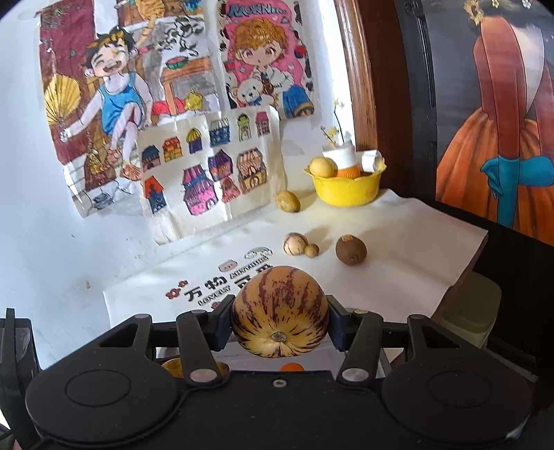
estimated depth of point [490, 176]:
57.6 centimetres.
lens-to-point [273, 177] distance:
67.3 centimetres.
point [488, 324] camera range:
52.8 centimetres.
